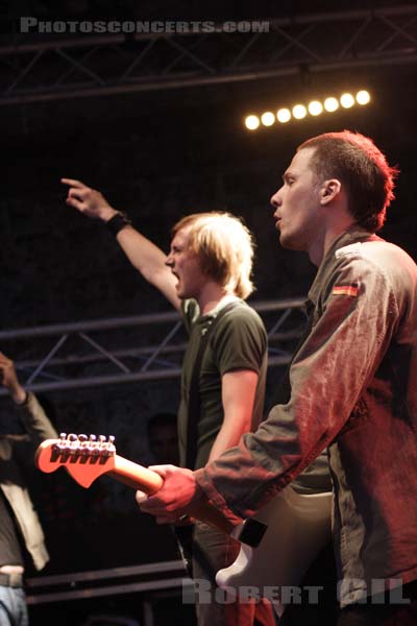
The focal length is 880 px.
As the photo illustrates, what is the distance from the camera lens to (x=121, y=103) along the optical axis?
319 inches

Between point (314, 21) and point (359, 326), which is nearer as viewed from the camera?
point (359, 326)

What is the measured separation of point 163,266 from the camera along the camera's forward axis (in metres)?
3.83

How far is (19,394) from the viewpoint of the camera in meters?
5.64

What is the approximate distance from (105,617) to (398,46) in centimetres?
538

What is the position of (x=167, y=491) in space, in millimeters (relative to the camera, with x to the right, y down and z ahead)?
(-94, 406, 2008)

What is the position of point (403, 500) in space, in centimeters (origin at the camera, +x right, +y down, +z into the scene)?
(43, 41, 195)

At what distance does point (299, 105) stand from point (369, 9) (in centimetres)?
88

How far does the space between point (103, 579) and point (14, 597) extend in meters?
0.91

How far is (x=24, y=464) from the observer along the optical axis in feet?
20.1

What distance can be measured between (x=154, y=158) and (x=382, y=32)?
250cm

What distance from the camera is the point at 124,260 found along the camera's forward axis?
8734 mm

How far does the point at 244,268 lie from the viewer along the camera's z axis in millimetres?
3561

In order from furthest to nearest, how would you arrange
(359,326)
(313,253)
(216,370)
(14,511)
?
(14,511) → (216,370) → (313,253) → (359,326)

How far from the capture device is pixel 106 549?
601 centimetres

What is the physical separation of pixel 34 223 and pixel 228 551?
6442 millimetres

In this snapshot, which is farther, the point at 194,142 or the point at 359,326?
the point at 194,142

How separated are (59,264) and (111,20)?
7.92 feet

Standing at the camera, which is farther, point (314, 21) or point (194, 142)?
point (194, 142)

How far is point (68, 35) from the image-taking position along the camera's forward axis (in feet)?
26.1

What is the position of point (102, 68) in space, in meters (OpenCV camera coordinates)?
(-0.99, -2.29, 8.27)

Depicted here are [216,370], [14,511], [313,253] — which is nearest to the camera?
[313,253]

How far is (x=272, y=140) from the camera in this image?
866 cm
